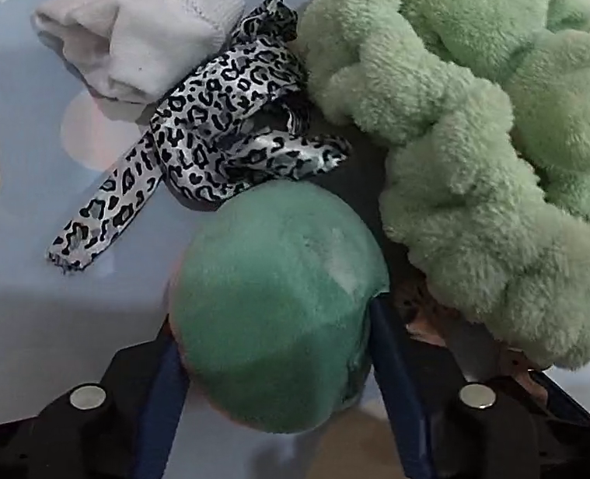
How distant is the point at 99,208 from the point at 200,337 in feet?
0.18

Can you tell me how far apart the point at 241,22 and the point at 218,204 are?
0.205 feet

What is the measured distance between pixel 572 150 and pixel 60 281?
0.487 feet

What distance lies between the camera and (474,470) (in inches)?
2.63

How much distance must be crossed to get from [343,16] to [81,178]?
9.4 cm

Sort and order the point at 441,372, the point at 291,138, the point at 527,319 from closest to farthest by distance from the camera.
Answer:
1. the point at 441,372
2. the point at 527,319
3. the point at 291,138

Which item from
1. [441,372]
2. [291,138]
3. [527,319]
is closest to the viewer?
[441,372]

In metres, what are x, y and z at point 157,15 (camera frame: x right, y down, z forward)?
(-0.041, -0.065, 0.126)

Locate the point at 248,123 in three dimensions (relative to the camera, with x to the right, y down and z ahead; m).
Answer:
(-0.014, -0.035, 0.140)

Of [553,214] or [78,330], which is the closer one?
[553,214]

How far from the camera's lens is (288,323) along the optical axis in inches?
4.13

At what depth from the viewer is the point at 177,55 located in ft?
0.44

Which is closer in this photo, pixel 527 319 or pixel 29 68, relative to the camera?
pixel 527 319

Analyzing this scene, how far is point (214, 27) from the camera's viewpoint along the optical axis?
14.0 cm

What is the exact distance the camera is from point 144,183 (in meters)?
0.14

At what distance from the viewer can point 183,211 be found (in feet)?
0.48

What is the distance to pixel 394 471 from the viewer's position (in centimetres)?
14.0

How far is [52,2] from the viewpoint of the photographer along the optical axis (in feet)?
0.45

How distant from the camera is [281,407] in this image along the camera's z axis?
109 mm

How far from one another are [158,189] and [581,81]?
0.425 feet

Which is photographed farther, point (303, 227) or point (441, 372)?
point (303, 227)

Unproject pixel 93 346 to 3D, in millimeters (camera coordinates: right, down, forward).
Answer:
(-57, 32, 127)

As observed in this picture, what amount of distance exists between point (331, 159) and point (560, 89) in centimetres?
6.7
